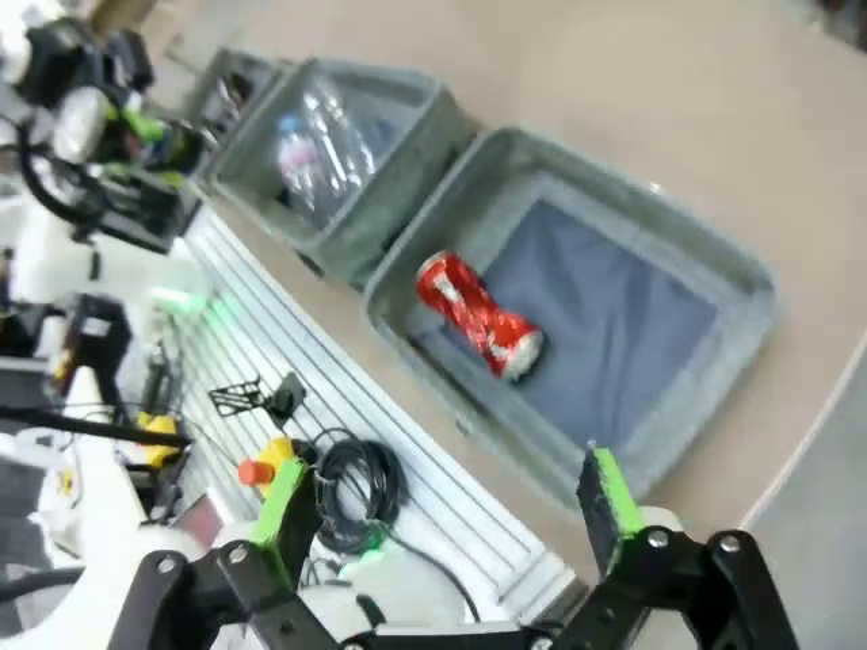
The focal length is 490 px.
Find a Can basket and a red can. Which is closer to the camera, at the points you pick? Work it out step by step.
Can basket: pixel (705, 291), depth ≈ 35.7 cm
Red can: pixel (477, 318), depth ≈ 41.2 cm
Compare the depths: 35.7 < 41.2
Closer: Can basket
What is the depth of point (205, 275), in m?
0.97
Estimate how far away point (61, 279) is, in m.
0.75
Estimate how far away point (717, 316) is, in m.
0.35
